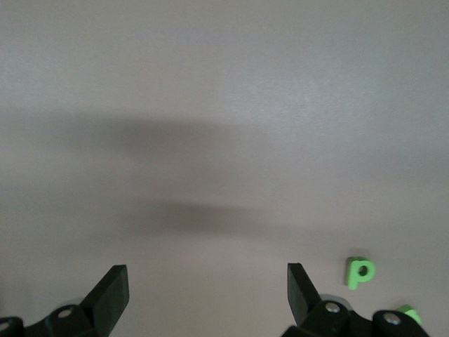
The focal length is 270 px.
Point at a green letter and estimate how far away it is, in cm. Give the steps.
Position in the image: (360, 270)
Endpoints: (346, 273), (374, 273)
Size in pixels = 374 - 346 = 28 px
True size: about 2.7 cm
Depth = focal length * true size / size in pixels = 270 * 2.7 / 28 = 26.0 cm
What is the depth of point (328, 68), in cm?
24.0
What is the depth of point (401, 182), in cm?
25.9
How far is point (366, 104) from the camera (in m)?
0.245
